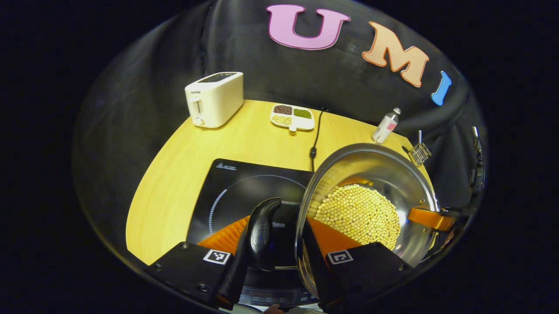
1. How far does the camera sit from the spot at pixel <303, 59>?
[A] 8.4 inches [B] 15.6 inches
B
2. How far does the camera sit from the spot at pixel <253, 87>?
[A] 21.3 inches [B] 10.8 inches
A
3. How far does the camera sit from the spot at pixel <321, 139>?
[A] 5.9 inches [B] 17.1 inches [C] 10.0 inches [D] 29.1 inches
B
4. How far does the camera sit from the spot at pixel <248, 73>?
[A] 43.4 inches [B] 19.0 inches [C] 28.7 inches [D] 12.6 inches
B
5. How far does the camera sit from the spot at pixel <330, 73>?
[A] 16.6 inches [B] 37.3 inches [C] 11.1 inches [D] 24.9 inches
A
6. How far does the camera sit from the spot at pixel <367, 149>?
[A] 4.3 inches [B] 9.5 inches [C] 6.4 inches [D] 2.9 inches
C
